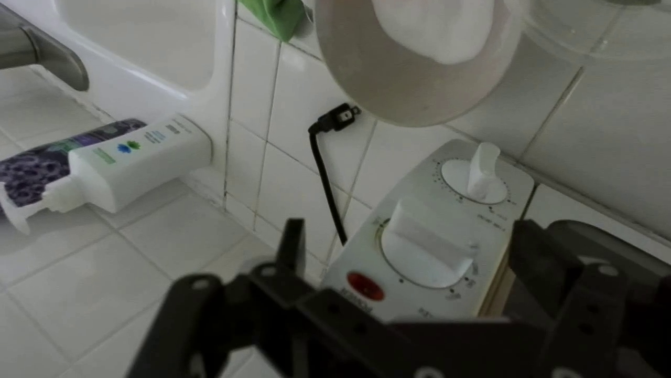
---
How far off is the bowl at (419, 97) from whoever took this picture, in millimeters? 252
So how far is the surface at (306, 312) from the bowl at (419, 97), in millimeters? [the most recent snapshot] 194
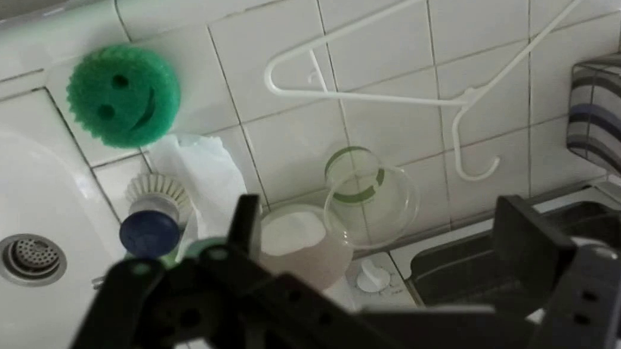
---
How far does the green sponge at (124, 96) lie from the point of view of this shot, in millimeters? 404
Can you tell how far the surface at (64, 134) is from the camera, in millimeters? 448
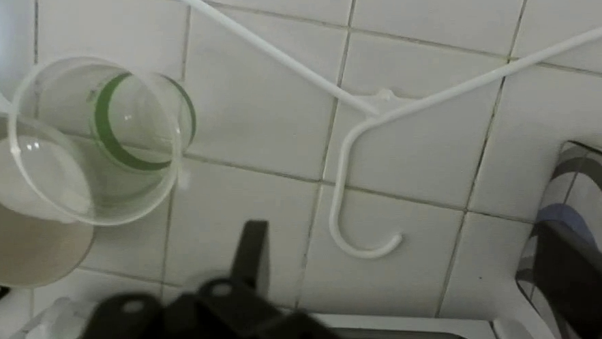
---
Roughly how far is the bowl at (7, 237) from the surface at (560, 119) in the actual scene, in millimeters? 412
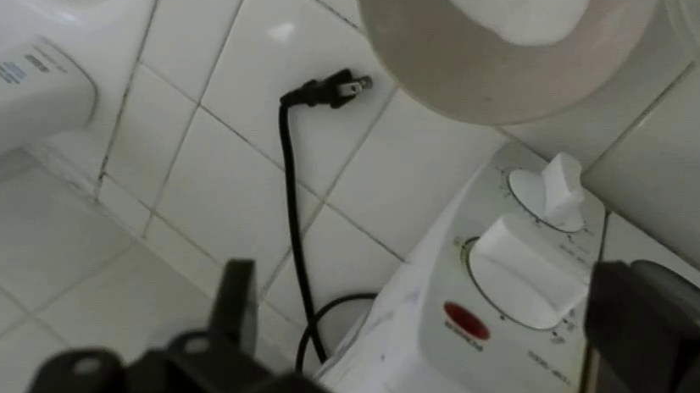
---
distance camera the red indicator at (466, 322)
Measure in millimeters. 203
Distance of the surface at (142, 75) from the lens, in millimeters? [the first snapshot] 495
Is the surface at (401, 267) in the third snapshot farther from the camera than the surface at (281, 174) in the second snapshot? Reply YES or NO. NO
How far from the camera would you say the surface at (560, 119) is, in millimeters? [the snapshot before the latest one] 349
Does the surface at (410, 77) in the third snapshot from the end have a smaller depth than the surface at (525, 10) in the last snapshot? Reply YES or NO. NO
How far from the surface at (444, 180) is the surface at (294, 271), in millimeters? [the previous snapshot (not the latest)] 137
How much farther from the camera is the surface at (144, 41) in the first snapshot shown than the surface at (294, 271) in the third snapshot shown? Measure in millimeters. 72
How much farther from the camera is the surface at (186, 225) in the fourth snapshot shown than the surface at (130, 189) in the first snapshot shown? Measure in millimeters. 83
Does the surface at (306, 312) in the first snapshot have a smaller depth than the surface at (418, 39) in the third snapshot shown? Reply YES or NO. YES
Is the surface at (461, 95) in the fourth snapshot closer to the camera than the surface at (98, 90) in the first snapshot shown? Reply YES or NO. YES
